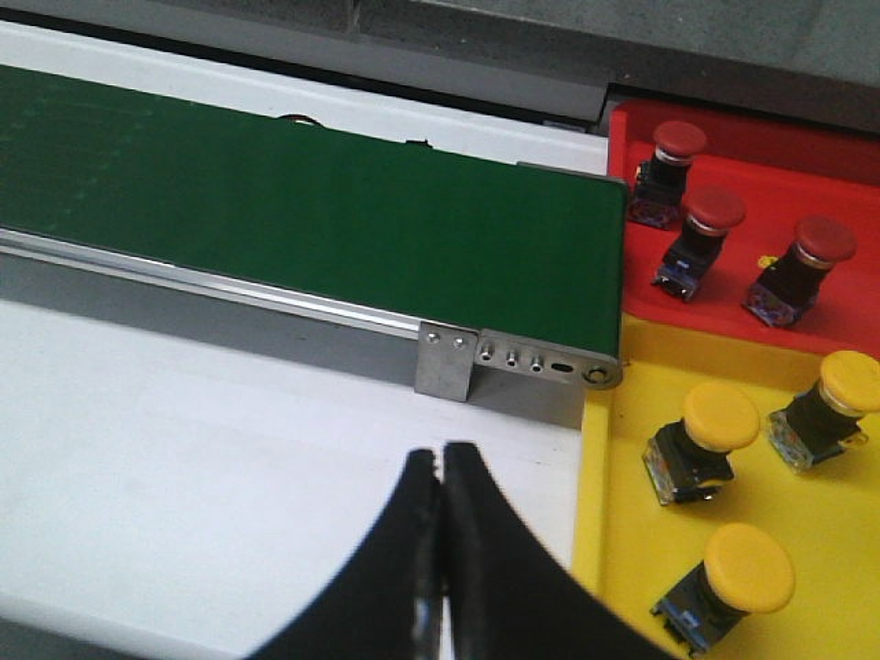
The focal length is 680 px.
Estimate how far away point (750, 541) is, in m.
0.30
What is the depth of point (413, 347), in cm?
44.7
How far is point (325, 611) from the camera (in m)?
0.07
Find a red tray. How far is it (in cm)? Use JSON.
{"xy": [792, 172], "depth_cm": 59.0}
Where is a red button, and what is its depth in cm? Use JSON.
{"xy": [827, 239], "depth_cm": 42.0}
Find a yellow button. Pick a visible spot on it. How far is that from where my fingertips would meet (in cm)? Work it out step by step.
Where the fingertips would meet: pixel (453, 500), depth ≈ 11.7 cm
Yellow button: pixel (750, 571), depth ≈ 28.8 cm
Ahead = object depth - fingertip depth = 28.8 - 11.7 = 17.1 cm
Right of the fingertips ≈ 12.9 cm
Down from the fingertips ≈ 7.6 cm
Total distance = √(ahead² + right² + down²) = √(17.1² + 12.9² + 7.6²) = 22.7 cm
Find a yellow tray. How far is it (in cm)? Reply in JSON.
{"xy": [637, 543], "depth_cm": 36.9}
